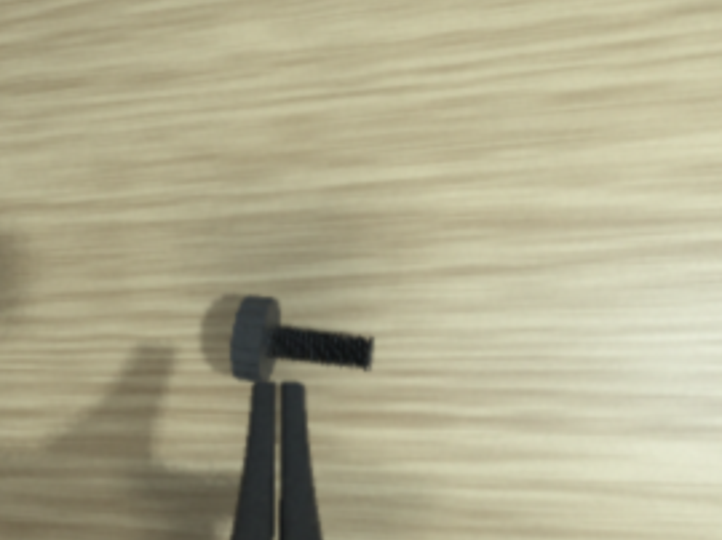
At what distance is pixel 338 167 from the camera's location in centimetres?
21.1

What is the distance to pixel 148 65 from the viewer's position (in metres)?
0.221

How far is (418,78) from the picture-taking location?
0.212 m

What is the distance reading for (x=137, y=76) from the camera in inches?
8.69

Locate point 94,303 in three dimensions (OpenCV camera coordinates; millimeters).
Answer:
(-103, 13, 213)

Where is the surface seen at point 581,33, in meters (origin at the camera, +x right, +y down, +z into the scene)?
(0.072, -0.080, 0.209)

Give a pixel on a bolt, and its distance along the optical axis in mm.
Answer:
[287, 343], 187 mm

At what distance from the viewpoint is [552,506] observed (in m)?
0.195

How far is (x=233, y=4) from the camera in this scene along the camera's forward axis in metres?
0.221

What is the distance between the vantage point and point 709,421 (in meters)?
0.194

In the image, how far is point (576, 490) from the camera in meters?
0.195

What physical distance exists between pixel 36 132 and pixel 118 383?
109mm
